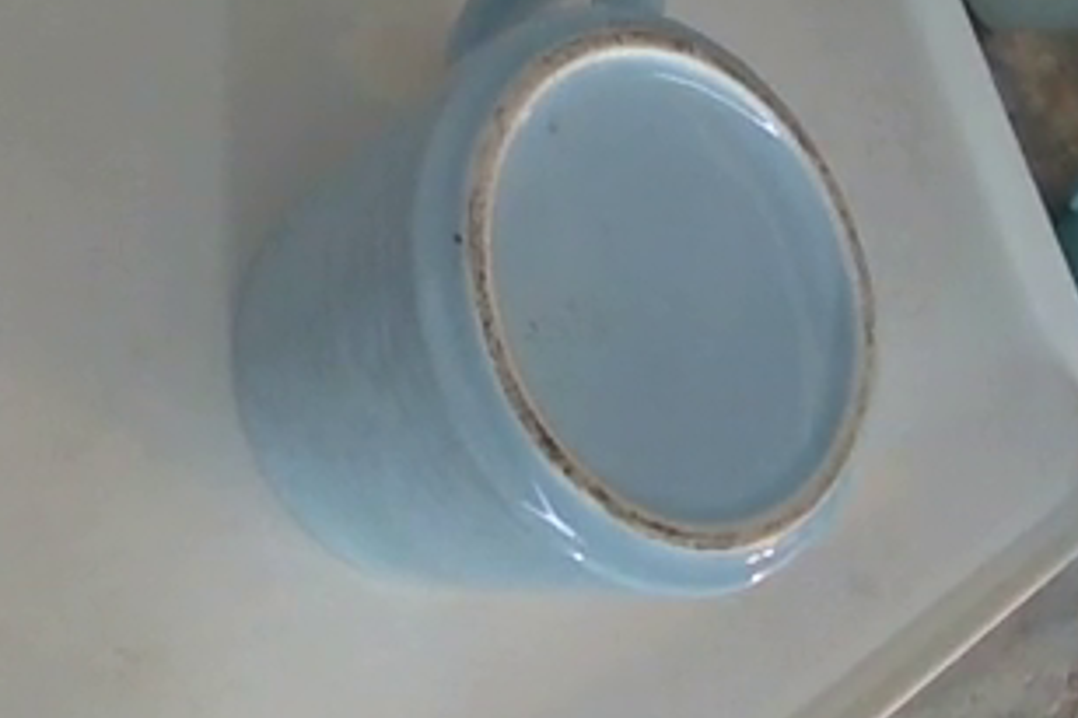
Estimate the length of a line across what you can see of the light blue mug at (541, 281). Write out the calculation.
Physical size ≈ 10.2 cm
Edges: (372, 141), (828, 518)
Apparent size = √((828 - 372)² + (518 - 141)²) = 592 px
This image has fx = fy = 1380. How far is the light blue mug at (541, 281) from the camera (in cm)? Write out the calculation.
Depth = focal length · physical size / apparent size = 1380 · 10.2 / 592 = 23.8 cm
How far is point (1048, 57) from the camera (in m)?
0.474
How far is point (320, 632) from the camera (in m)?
0.272
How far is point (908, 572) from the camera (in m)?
0.370
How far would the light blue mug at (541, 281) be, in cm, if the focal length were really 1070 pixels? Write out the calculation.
Depth = focal length · physical size / apparent size = 1070 · 10.2 / 592 = 18.4 cm
